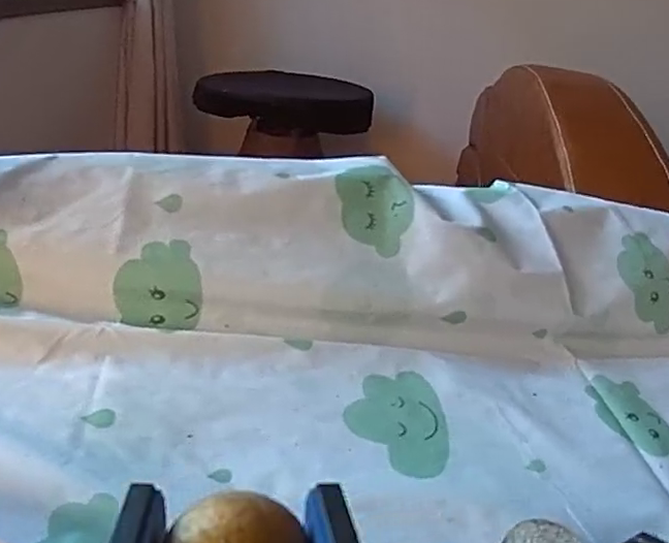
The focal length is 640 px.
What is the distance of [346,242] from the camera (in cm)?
32.8

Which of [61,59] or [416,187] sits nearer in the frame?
[416,187]

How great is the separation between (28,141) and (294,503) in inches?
70.33

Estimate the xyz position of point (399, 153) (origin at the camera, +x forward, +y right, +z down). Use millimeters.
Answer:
(2456, 260, -466)

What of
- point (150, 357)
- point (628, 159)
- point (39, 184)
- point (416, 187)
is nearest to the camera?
point (150, 357)

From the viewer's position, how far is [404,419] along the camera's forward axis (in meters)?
0.260

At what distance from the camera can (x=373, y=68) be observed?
92.35 inches

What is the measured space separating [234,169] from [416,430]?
0.571 ft

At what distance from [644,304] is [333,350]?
0.638 feet

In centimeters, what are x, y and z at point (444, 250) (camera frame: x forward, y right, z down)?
(33.0, 5.8, -1.2)

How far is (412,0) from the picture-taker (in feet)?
7.297

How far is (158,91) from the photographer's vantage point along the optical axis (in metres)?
2.164

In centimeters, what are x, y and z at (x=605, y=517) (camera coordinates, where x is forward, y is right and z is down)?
(21.4, 10.7, 9.0)

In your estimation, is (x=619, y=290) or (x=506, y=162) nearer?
(x=619, y=290)

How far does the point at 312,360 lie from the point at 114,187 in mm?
140

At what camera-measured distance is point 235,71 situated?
7.871ft

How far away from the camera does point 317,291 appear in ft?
1.017

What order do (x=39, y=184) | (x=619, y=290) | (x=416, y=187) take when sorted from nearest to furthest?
1. (x=39, y=184)
2. (x=619, y=290)
3. (x=416, y=187)

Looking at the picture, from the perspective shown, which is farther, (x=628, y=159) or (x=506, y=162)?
(x=506, y=162)

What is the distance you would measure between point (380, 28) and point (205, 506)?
7.859ft

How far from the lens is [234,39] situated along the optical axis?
235.2cm

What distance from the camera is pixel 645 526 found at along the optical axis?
0.210 m

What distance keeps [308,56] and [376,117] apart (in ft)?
1.153
